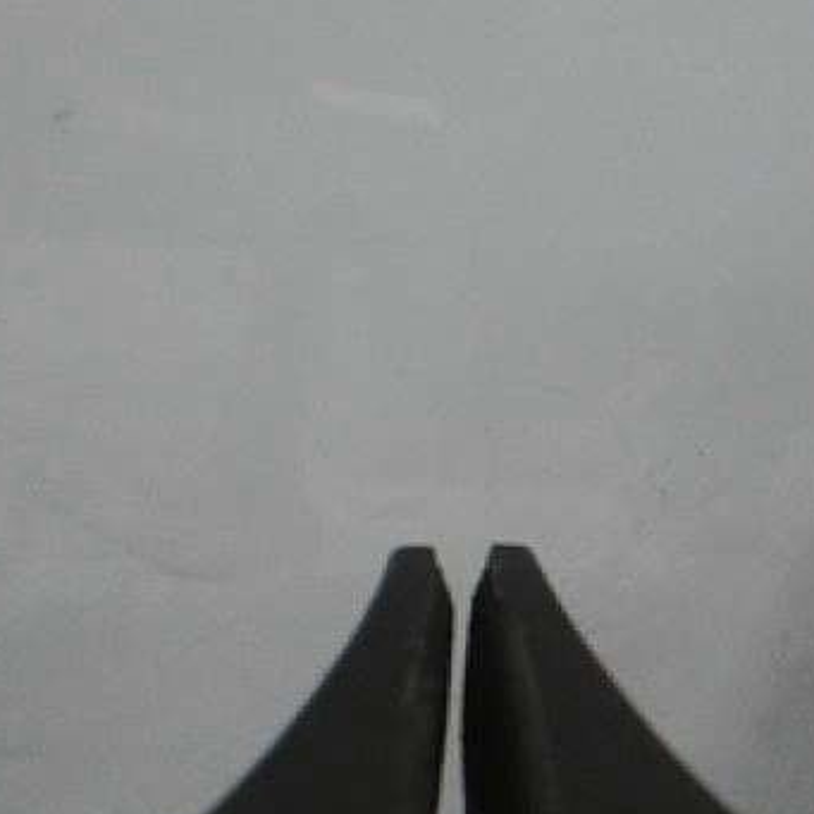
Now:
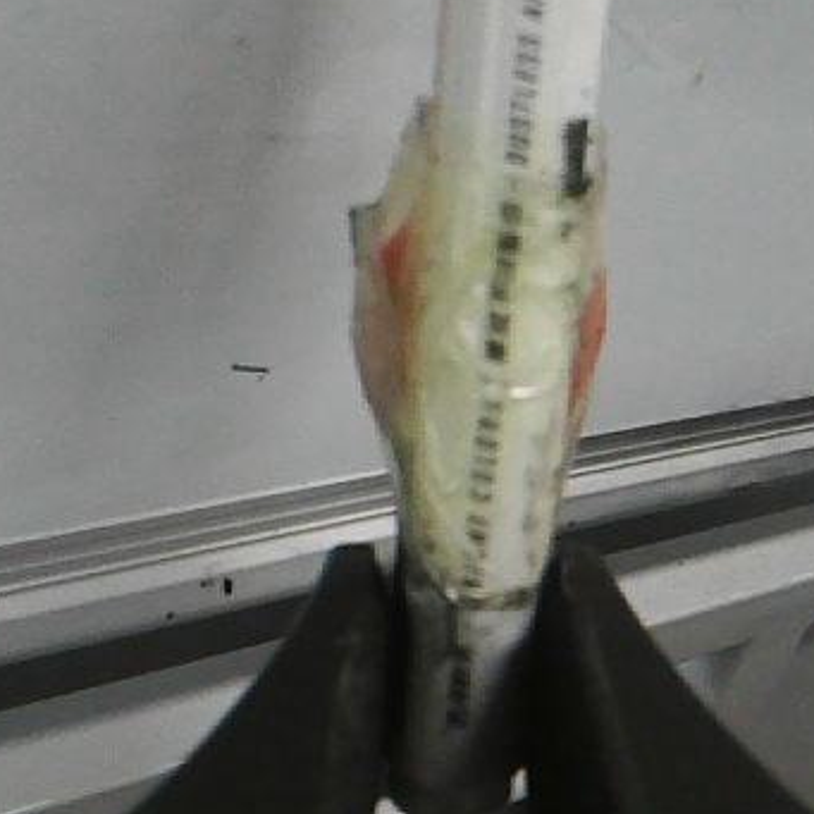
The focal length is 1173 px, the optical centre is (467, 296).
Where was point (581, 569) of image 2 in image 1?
on the gripper
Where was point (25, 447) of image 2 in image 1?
out of view
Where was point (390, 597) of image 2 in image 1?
on the gripper
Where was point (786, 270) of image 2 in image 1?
hidden
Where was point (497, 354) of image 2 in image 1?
out of view
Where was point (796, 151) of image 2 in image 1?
hidden
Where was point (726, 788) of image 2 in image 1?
on the gripper
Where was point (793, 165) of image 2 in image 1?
hidden
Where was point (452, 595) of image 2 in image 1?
out of view
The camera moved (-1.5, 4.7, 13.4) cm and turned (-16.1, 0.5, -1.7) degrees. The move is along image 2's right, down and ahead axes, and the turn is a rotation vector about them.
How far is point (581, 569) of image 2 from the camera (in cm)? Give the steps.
In image 1: it moves with the camera, so can't triangulate
Depth by eye ~ 10.8 cm
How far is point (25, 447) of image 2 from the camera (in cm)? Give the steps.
In image 1: out of view, so can't triangulate
Depth by eye ~ 14.4 cm
